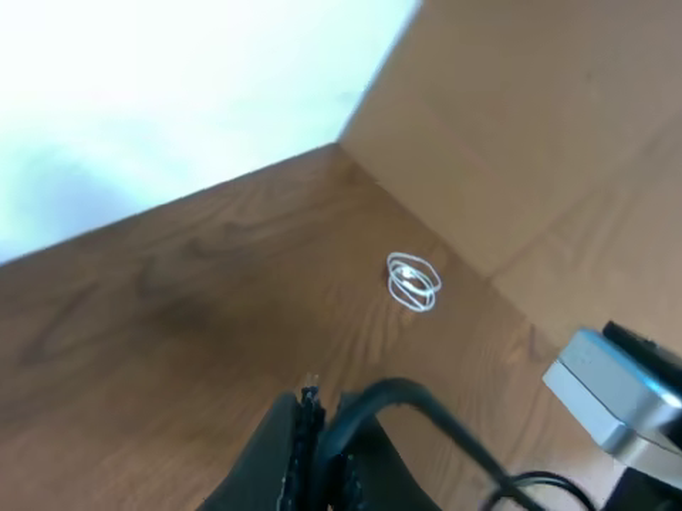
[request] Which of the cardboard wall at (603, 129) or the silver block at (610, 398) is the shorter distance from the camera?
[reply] The silver block.
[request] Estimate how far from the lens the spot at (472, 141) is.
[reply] About 830 millimeters.
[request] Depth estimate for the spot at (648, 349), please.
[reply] About 137 millimeters.
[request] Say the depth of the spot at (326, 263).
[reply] About 714 millimeters.
